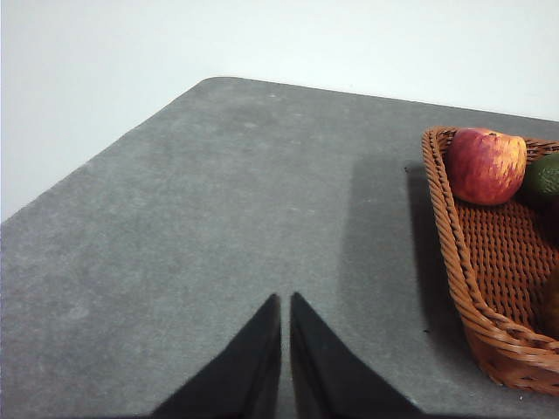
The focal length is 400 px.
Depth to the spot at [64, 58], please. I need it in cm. Approx. 73 centimetres.
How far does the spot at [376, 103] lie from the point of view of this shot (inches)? Approx. 27 inches.
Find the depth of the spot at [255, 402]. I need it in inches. Approx. 3 inches.
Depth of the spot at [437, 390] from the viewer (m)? Approx. 0.23 metres.
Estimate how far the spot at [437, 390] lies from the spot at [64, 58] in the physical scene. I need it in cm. Approx. 80 centimetres.
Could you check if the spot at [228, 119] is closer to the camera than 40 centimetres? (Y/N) N.
